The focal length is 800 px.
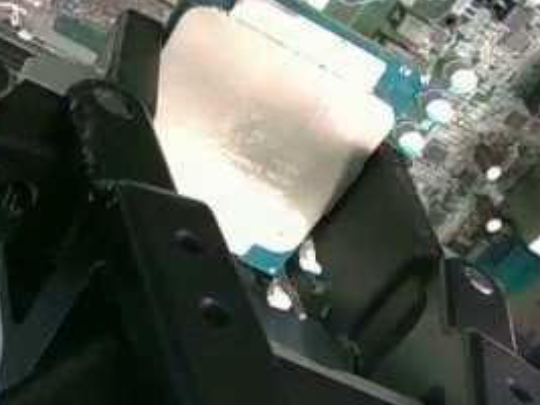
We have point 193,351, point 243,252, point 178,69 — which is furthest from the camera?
point 243,252

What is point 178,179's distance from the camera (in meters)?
0.148

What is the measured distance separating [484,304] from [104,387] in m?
0.063

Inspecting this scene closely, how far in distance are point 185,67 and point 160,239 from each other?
0.058m

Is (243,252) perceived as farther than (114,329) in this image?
Yes

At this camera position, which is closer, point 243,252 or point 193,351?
point 193,351

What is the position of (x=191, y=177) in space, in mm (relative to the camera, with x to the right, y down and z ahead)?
(-15, -5, 147)

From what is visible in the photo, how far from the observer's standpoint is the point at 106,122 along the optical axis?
10.4 cm

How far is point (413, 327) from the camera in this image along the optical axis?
0.390 feet

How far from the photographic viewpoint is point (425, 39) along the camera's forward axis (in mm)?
254

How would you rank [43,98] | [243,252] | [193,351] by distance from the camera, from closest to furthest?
1. [193,351]
2. [43,98]
3. [243,252]

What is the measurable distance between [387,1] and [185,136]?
127 mm

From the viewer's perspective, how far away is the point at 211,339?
2.93 inches

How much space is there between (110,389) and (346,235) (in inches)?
3.08

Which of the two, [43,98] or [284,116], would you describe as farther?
[284,116]

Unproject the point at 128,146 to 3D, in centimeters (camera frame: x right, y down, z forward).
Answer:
(-1.8, -0.7, 10.1)

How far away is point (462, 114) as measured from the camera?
0.271 metres

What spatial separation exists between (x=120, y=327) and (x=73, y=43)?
18.4 centimetres

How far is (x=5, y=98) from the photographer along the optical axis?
0.334ft

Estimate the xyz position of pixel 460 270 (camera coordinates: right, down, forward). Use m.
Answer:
(0.028, 0.010, 0.124)

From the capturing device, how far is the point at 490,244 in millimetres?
303

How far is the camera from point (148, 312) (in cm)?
7.5

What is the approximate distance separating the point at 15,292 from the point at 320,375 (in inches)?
1.64
